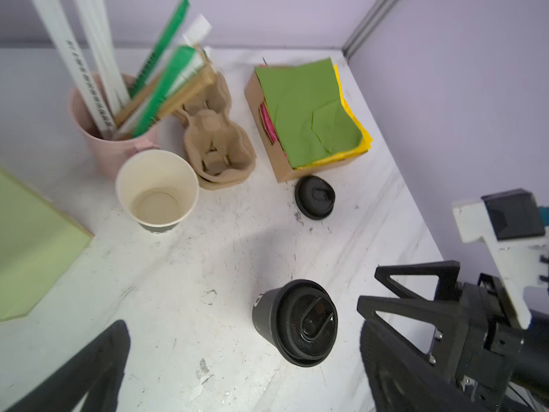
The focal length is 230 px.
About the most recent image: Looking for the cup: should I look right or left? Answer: Left
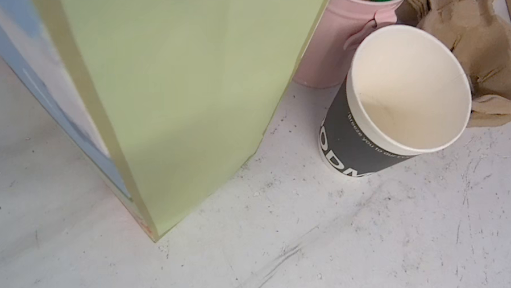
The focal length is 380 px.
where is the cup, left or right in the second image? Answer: Right
